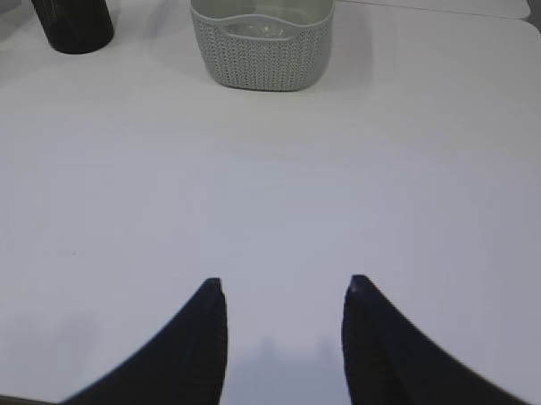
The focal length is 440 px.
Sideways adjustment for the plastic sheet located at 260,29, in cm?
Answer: 1.6cm left.
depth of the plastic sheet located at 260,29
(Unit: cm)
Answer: 44.4cm.
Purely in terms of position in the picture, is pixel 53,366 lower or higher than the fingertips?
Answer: Lower.
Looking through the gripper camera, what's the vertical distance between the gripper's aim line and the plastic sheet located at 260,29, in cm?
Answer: 4.4cm up.
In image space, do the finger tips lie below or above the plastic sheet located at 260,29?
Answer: Below.
